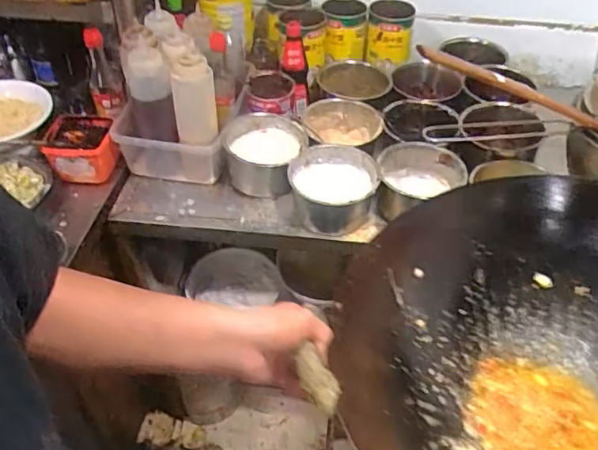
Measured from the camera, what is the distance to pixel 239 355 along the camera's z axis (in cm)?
54.9

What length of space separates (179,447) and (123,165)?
2.796 ft

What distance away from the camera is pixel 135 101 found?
1.042 m

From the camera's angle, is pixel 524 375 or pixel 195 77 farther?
pixel 195 77

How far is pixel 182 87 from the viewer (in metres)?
0.986

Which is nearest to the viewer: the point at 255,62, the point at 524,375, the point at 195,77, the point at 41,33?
the point at 524,375

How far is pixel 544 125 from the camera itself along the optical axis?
3.103 ft

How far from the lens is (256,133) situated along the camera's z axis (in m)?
1.104

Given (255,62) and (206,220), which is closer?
(206,220)

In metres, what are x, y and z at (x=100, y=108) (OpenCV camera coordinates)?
(-0.381, -0.225, 1.097)

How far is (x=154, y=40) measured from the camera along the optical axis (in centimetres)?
102.7

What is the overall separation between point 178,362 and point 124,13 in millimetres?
793

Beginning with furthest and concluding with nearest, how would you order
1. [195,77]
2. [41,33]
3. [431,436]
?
[41,33]
[195,77]
[431,436]

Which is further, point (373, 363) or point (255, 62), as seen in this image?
point (255, 62)

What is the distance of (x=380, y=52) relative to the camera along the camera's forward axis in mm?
1268

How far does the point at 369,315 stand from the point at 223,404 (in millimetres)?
992

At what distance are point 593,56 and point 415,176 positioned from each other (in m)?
0.613

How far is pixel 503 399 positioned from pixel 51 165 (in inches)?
33.85

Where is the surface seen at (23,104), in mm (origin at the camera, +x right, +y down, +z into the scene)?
(-562, -244, 1163)

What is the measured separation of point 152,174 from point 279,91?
0.314m

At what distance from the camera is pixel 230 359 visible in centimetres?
54.8

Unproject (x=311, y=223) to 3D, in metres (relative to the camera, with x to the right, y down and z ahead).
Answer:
(0.022, -0.002, 1.011)

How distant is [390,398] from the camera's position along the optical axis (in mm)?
658
